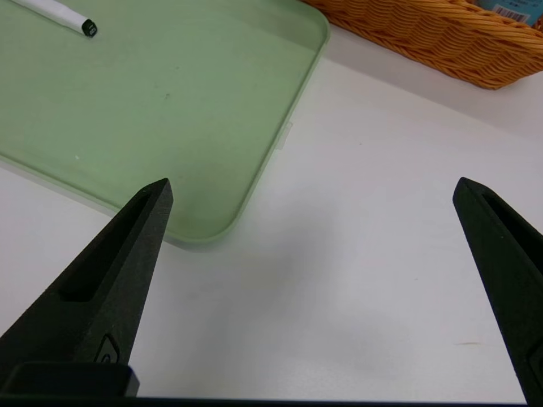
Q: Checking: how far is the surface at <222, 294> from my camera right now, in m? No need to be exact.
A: Approx. 0.27 m
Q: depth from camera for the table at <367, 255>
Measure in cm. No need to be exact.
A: Approx. 29 cm
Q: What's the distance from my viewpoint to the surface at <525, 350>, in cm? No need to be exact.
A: Approx. 8 cm
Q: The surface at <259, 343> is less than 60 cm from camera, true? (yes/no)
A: Yes
